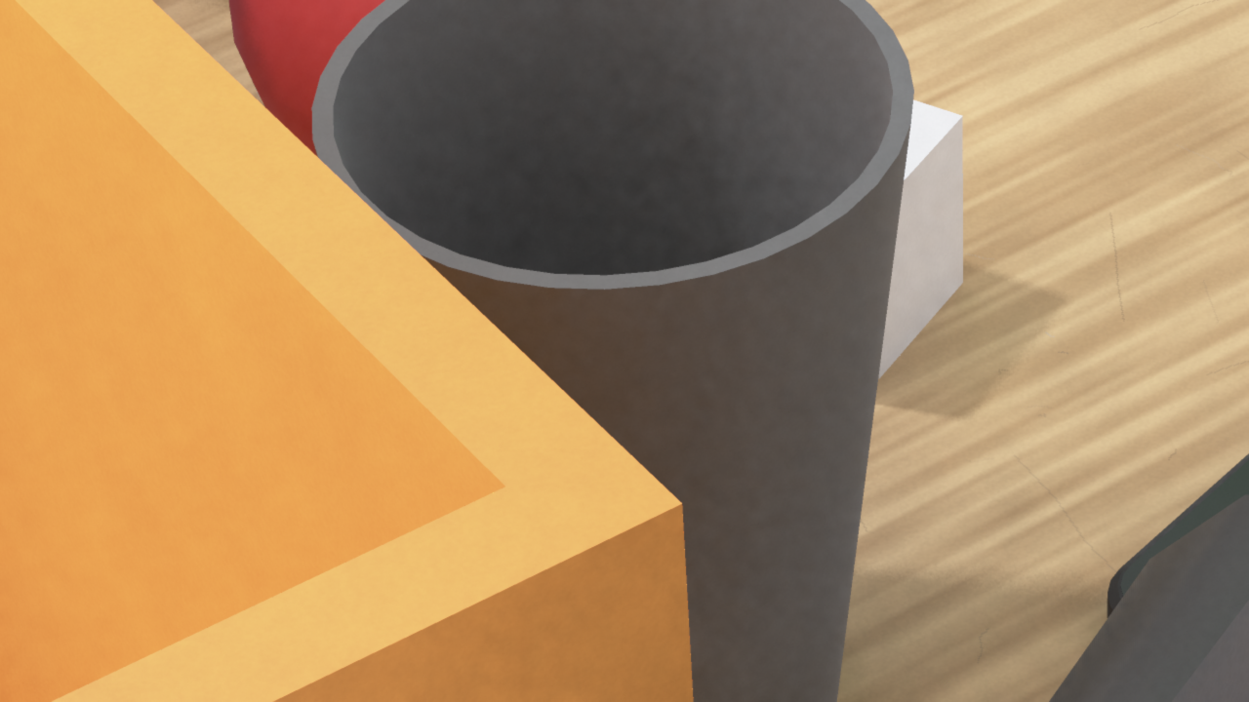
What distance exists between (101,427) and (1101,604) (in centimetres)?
18.7

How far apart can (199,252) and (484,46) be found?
5.25 inches

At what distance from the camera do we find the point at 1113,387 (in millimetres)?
757

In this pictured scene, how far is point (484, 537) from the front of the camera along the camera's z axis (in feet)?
1.581

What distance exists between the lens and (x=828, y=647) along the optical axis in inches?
26.80

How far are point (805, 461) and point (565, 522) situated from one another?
0.161 meters

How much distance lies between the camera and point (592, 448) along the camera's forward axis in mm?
492

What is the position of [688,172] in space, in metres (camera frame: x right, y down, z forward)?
(0.010, -0.027, 0.684)

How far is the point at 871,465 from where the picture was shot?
74.5 centimetres

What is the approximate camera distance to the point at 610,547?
0.481 m

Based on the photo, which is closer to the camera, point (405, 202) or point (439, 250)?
point (439, 250)

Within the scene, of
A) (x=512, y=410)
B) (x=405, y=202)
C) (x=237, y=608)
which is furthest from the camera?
(x=405, y=202)

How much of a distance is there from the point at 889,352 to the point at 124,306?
216 mm

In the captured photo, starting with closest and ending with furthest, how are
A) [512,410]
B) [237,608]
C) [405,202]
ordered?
[512,410] → [237,608] → [405,202]

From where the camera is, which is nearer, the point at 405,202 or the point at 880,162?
the point at 880,162

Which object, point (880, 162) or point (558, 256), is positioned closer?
point (880, 162)

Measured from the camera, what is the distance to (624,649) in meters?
0.492

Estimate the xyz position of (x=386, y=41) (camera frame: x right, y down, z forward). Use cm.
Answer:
(-3.5, -4.5, 65.3)

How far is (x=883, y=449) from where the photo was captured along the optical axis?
74.7 cm

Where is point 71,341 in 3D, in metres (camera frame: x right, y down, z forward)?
(-0.074, -0.001, 0.600)

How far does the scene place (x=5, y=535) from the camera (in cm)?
66.5

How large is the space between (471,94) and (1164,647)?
0.665ft

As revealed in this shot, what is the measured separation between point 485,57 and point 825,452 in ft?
0.265
